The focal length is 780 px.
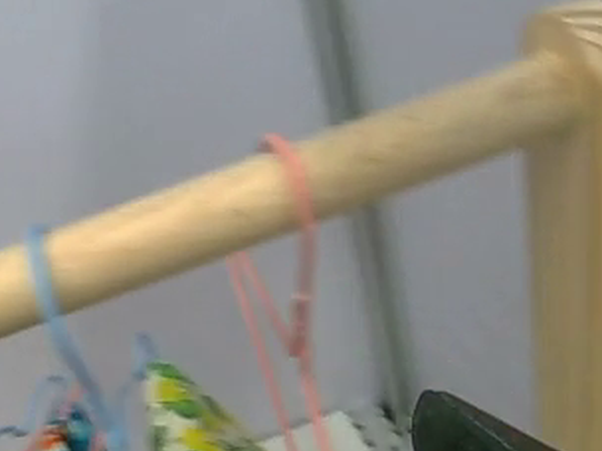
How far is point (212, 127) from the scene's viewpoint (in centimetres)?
72.5

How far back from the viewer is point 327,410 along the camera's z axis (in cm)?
93.4

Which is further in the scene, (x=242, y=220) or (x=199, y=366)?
(x=199, y=366)

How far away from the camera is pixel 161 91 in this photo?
2.271 feet

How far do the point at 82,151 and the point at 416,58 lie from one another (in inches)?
11.64

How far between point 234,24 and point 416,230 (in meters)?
0.256

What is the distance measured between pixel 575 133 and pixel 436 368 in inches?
24.63

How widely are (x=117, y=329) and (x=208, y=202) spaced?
56.9 cm

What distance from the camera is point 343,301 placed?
0.869m

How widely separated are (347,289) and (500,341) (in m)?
0.220

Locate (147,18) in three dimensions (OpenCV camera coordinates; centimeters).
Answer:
(-13.0, -17.3, 66.1)

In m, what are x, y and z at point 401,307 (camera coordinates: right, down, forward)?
(0.108, 0.092, 0.869)

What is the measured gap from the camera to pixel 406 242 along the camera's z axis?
79.6cm

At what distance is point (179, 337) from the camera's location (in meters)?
0.809

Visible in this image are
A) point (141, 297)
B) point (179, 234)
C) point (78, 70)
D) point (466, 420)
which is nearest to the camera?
point (466, 420)

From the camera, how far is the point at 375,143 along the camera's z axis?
0.241m

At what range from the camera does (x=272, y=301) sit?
32.76 inches

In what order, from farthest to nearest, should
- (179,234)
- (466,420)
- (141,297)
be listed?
(141,297) > (179,234) > (466,420)

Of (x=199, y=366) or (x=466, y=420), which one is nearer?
(x=466, y=420)

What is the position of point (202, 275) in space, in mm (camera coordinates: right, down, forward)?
(-100, 52, 787)

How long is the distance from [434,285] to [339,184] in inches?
21.61

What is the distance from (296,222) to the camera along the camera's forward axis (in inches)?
9.50
